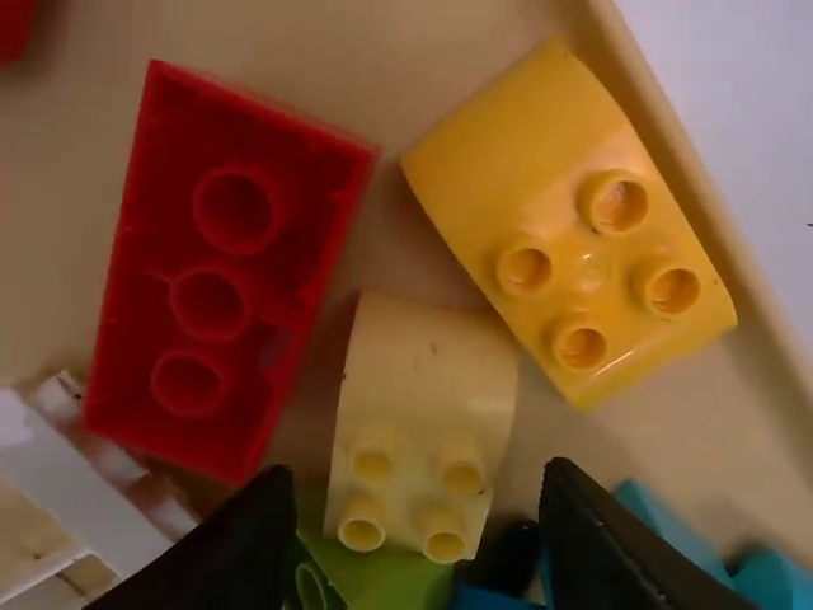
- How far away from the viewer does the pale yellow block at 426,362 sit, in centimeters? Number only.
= 9.1
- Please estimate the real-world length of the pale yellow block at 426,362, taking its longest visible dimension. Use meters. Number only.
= 0.050
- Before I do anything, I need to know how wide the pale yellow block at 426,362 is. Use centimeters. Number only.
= 3.2
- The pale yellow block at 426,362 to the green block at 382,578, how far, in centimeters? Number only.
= 4.7
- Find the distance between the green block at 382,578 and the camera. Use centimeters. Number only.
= 10.0
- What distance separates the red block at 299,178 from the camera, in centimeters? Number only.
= 7.7
